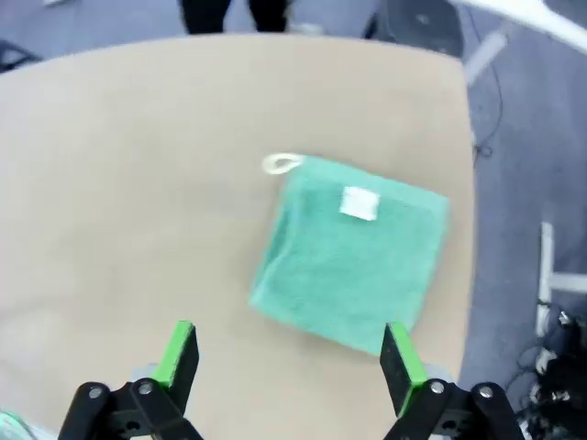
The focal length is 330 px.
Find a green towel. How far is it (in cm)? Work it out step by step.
Position in the image: (339, 275)
Endpoints: (324, 337), (375, 175)
Size in the image = √((375 - 324)² + (337 - 175)²) = 170 px
Actual size ≈ 16.8 cm
Distance = focal length · actual size / size in the image = 330 · 16.8 / 170 = 32.6 cm
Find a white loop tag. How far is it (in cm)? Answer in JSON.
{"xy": [292, 159], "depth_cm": 35.7}
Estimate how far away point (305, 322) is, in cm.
30.6
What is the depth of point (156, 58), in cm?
37.3
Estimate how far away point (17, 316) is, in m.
0.357
